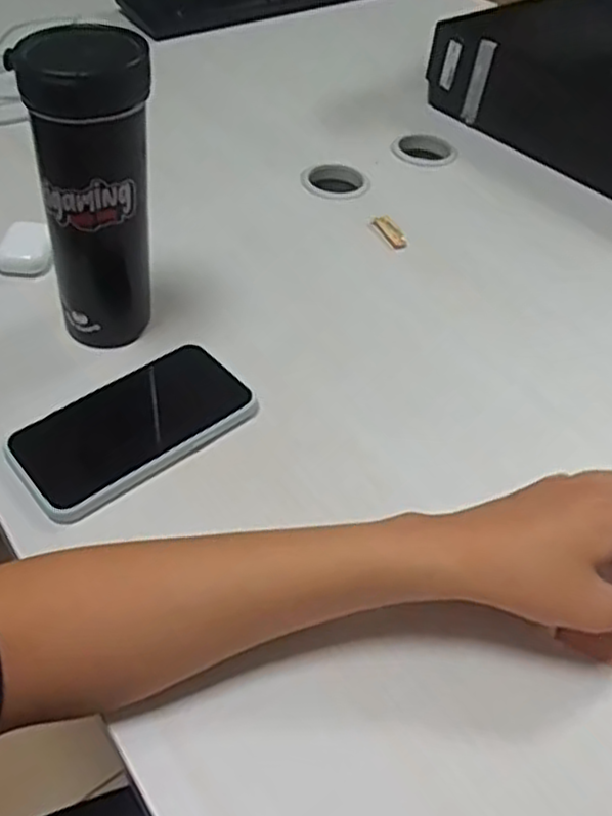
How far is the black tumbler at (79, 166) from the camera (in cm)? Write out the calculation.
Endpoints: (81, 22), (81, 344)
Actual size ≈ 22.4 cm
Size in the image = 344 - 22 = 322 px
Focal length ≈ 760 px
Distance from the camera = focal length * actual size / size in the image = 760 * 22.4 / 322 = 52.9 cm
